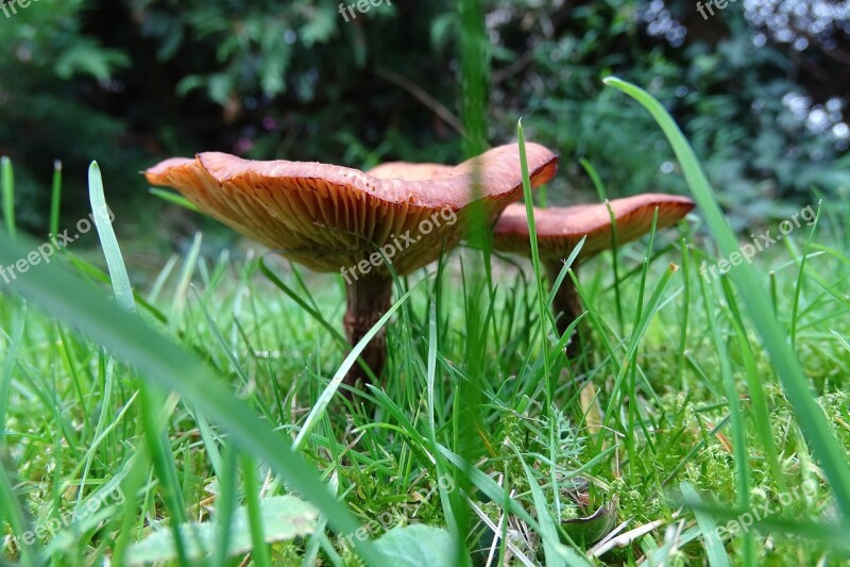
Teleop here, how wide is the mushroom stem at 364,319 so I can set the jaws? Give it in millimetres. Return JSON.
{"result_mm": 10}

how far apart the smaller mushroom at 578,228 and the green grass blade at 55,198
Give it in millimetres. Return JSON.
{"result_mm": 122}

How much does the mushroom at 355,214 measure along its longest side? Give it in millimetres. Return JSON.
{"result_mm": 75}

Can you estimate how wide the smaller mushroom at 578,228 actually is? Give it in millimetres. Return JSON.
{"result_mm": 45}

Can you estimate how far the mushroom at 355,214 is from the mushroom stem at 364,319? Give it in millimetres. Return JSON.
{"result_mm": 35}

